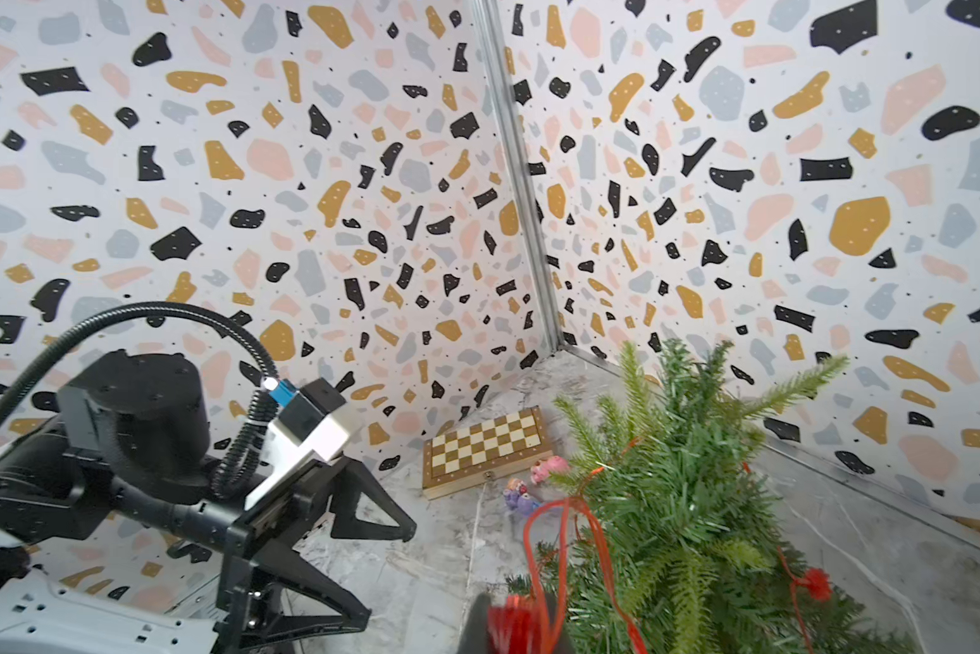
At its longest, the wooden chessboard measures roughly 239 mm.
